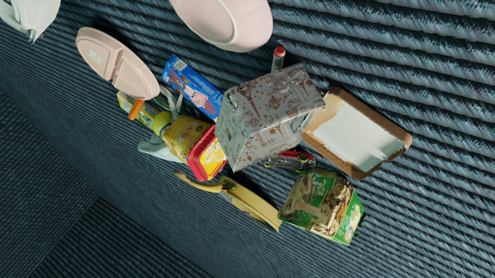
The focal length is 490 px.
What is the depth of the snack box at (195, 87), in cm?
97.8
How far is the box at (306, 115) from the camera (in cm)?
74.0
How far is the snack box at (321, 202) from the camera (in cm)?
90.9
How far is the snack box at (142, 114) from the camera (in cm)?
132.0
